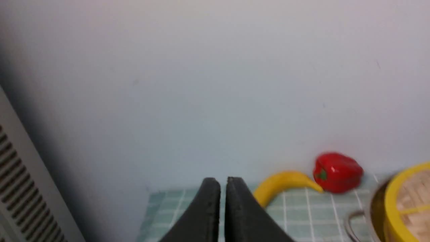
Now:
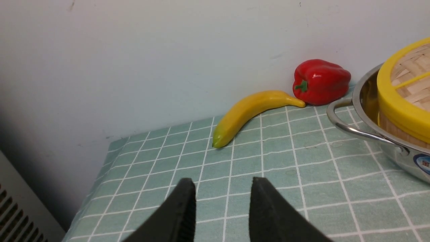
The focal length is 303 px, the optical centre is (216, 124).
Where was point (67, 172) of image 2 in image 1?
[106, 214]
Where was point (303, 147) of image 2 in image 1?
[320, 237]
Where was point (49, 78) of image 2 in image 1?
[109, 140]
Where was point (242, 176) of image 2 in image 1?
out of view
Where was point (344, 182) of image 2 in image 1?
out of view
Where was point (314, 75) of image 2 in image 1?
[332, 168]
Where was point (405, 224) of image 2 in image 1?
out of view
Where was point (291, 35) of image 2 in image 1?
[316, 132]
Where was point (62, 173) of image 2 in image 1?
[102, 214]
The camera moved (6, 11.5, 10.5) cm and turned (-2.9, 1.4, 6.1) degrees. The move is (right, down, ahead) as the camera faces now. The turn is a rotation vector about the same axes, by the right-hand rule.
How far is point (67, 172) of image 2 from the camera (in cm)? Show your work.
In image 1: (106, 214)
Lens distortion: small
With the camera's turn undone = (106, 214) rotated by (2.9, -1.4, -6.1) degrees = (109, 210)
Disparity in x = 109 - 67 = 42 px
Pixels from centre = 109 - 216 = -107 px
Depth = (focal length * move right - pixels from centre * move ahead) / disparity = (303 * 6 - (-107) * 10.5) / 42 = (1818 - (-1123.5)) / 42 = 2941.5 / 42 = 70.0 cm
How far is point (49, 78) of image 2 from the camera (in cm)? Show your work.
In image 1: (109, 140)
Lens distortion: small
With the camera's turn undone = (109, 140) rotated by (2.9, -1.4, -6.1) degrees = (102, 136)
Disparity in y = 136 - 78 = 58 px
Pixels from centre = 136 - 124 = 12 px
Depth = (focal length * move down - pixels from centre * move ahead) / disparity = (303 * 11.5 - 12 * 10.5) / 58 = (3484.5 - 126) / 58 = 3358.5 / 58 = 57.9 cm
